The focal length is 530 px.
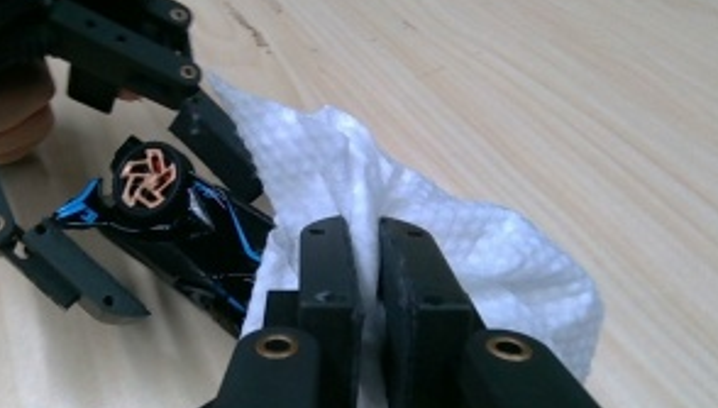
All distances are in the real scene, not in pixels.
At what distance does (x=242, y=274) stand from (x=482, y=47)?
204mm

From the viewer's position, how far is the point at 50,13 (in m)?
0.158

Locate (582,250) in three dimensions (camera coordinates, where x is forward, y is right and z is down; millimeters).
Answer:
(209, 84, 18)

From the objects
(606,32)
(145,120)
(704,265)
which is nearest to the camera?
(704,265)

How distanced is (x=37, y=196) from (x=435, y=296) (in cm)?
21.1

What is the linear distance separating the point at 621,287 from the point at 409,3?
210mm

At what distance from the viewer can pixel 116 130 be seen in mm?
249

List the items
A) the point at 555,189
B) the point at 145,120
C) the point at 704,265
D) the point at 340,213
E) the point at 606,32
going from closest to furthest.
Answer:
the point at 340,213, the point at 704,265, the point at 555,189, the point at 145,120, the point at 606,32

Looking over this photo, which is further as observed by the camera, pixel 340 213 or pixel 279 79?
pixel 279 79

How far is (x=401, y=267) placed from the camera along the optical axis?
0.258 ft

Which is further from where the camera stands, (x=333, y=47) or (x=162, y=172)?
(x=333, y=47)

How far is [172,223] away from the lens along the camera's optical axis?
0.150m

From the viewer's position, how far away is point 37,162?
232 millimetres

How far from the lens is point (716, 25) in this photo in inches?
12.49

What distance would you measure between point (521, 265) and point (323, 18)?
25.7 cm

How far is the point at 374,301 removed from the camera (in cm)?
9.0

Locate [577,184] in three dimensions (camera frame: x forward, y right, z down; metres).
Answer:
(0.233, 0.091, -0.008)

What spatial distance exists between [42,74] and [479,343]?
185 mm

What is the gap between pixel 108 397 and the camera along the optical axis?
6.43 inches

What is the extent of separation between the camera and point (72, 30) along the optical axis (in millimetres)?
158

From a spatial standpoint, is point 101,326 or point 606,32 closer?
point 101,326

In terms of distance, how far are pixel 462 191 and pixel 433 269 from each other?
15.4cm

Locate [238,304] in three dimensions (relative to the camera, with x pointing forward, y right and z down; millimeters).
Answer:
(159, -37, 31)
